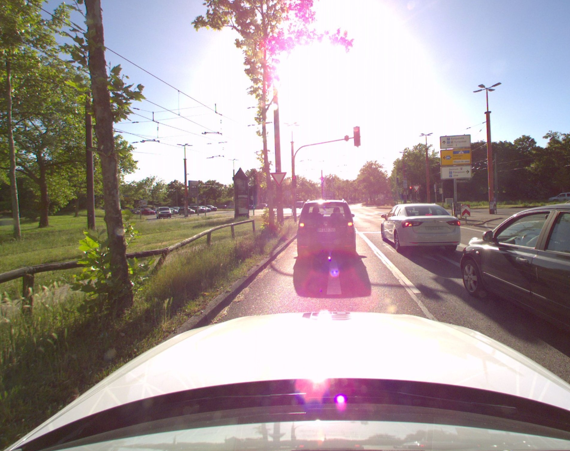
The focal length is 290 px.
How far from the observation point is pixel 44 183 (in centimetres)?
2999

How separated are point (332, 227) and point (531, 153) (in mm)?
71541

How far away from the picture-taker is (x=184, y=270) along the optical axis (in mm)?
5639

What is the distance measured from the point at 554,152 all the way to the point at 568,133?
586 cm

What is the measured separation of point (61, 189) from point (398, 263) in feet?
115

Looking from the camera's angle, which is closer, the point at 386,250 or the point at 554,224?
the point at 554,224

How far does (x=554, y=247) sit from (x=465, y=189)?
74.4 metres

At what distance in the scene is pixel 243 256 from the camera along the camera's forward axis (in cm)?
775

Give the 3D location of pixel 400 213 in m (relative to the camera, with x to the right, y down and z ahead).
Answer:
(3.62, -0.35, 8.69)

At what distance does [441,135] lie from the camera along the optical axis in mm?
20408

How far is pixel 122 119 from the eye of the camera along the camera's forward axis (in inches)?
161

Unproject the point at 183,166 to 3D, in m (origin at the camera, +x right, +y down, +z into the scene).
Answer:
(-17.36, -10.26, 53.39)

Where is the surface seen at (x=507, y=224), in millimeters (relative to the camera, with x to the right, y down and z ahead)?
(3103, 4, 3718)

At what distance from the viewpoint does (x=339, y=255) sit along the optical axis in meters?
8.42

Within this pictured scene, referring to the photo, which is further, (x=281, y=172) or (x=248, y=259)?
(x=281, y=172)

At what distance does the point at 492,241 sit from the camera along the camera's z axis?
12.8 ft

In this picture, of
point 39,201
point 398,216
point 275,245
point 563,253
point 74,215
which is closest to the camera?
point 563,253

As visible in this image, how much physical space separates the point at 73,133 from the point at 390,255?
2496 centimetres

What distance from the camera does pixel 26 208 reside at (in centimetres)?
3952

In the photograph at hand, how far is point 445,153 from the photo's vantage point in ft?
67.0

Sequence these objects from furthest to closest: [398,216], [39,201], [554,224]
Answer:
1. [39,201]
2. [398,216]
3. [554,224]

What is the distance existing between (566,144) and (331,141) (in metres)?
67.1

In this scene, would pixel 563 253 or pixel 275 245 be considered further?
pixel 275 245
